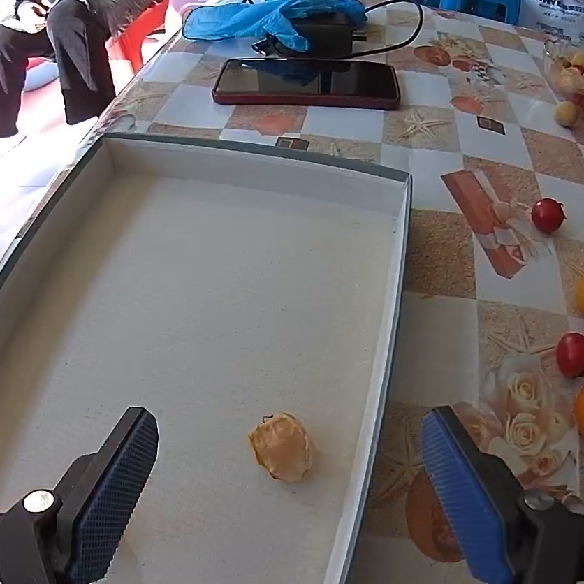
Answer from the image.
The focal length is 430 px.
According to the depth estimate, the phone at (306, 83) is thirty-four centimetres from the camera.
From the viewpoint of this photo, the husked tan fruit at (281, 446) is sixteen centimetres away.
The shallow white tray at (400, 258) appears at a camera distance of twenty centimetres.
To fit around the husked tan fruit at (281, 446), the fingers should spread two centimetres.
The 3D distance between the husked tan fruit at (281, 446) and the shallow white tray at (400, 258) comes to eleven centimetres.
